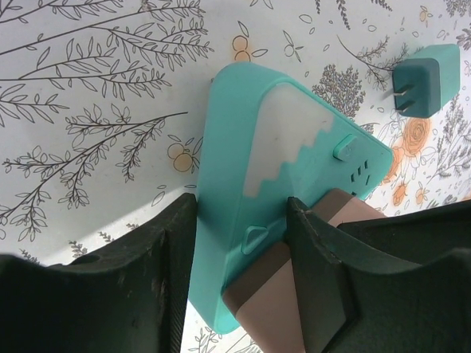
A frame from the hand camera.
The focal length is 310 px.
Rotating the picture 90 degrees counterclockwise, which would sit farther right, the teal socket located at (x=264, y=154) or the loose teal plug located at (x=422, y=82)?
the teal socket

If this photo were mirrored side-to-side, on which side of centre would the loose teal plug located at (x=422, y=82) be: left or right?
left

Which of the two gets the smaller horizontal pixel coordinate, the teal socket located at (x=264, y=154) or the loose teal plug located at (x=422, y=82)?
the teal socket

